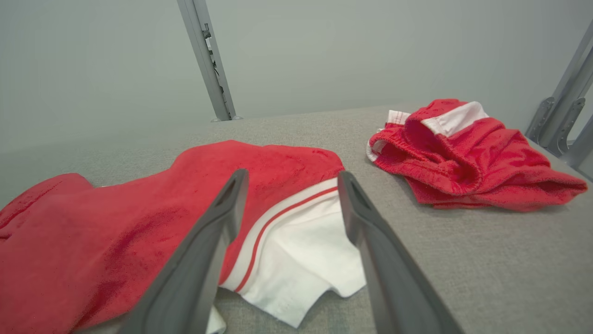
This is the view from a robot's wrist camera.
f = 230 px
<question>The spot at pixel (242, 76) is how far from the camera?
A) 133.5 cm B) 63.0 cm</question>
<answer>B)</answer>
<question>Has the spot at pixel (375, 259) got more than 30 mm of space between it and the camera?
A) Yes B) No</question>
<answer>A)</answer>
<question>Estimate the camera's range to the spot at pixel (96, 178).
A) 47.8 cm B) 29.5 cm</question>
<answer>B)</answer>
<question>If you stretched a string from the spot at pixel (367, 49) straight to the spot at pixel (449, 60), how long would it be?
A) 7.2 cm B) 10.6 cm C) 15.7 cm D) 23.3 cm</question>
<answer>D)</answer>
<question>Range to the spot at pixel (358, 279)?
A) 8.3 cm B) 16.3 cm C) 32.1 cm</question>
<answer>B)</answer>
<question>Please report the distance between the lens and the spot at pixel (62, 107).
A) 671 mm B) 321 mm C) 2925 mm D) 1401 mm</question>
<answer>A)</answer>
